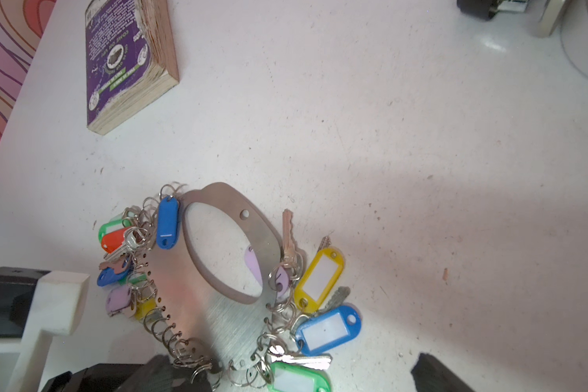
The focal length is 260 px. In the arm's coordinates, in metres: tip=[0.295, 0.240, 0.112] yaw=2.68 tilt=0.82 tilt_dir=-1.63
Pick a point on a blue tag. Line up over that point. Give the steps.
Blue tag: at (332, 329)
Where the gripper would land: (342, 334)
Gap right in the picture ≈ -0.007 m
Gap up in the picture ≈ 0.003 m
Picture right, in the arm's axes = (cos(yaw), sin(yaw)) = (cos(2.68), sin(2.68)) = (-0.895, 0.445)
Picture up, in the arm's axes = (-sin(yaw), cos(yaw)) = (-0.445, -0.895)
Move = gap right × picture right + gap up × picture up = -0.007 × (-0.895, 0.445) + 0.003 × (-0.445, -0.895) = (0.005, -0.006) m
Target = tip + move = (0.295, 0.240) + (0.005, -0.006) = (0.300, 0.234) m
Length of the move = √(0.005² + (-0.006)²) = 0.008 m
Lined up before moving (within 0.02 m)? 0.008 < 0.02, so yes
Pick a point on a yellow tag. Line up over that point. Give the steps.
Yellow tag: at (316, 283)
Where the gripper would land: (342, 334)
Gap right in the picture ≈ -0.017 m
Gap up in the picture ≈ 0.033 m
Picture right, in the arm's axes = (cos(yaw), sin(yaw)) = (cos(2.68), sin(2.68)) = (-0.895, 0.445)
Picture up, in the arm's axes = (-sin(yaw), cos(yaw)) = (-0.445, -0.895)
Move = gap right × picture right + gap up × picture up = -0.017 × (-0.895, 0.445) + 0.033 × (-0.445, -0.895) = (0.001, -0.037) m
Target = tip + move = (0.295, 0.240) + (0.001, -0.037) = (0.296, 0.203) m
Length of the move = √(0.001² + (-0.037)²) = 0.037 m
Lined up before moving (within 0.02 m)? 0.037 ≥ 0.02, so no
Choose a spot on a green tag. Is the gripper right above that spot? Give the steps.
Green tag: at (301, 384)
Where the gripper would land: (342, 334)
Gap right in the picture ≈ -0.032 m
Gap up in the picture ≈ -0.033 m
Picture right, in the arm's axes = (cos(yaw), sin(yaw)) = (cos(2.68), sin(2.68)) = (-0.895, 0.445)
Picture up, in the arm's axes = (-sin(yaw), cos(yaw)) = (-0.445, -0.895)
Move = gap right × picture right + gap up × picture up = -0.032 × (-0.895, 0.445) + (-0.033) × (-0.445, -0.895) = (0.043, 0.015) m
Target = tip + move = (0.295, 0.240) + (0.043, 0.015) = (0.338, 0.255) m
Length of the move = √(0.043² + 0.015²) = 0.046 m
Lined up (within 0.02 m)? 0.046 ≥ 0.02, so no
